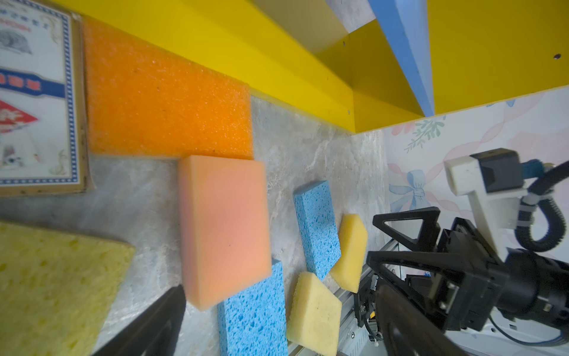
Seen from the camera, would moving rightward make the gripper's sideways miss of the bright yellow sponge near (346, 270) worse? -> no
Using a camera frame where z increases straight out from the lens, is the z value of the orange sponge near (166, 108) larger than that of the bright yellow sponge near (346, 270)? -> no
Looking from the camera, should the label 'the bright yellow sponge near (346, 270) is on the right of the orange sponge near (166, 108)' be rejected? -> no
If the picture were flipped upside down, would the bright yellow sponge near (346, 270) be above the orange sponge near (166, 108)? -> yes
